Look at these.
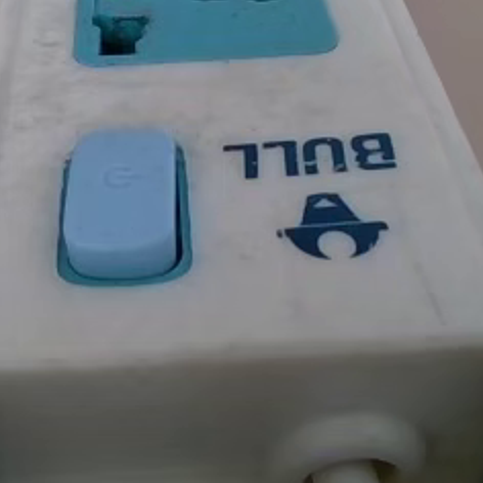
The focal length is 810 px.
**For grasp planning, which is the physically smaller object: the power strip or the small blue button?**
small blue button

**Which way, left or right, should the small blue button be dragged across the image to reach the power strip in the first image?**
right

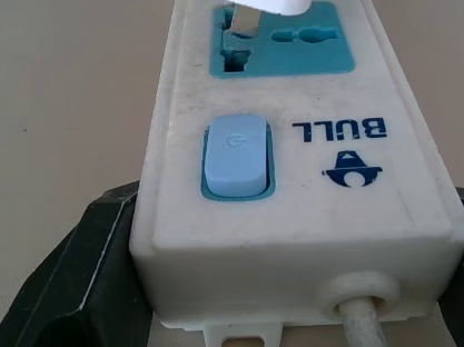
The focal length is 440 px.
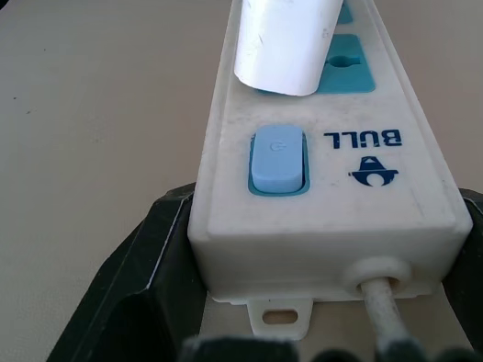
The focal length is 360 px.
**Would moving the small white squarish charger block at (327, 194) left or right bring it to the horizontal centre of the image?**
left

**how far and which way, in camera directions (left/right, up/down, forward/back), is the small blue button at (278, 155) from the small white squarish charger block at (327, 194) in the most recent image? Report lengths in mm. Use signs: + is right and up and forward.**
(-10, 8, 2)

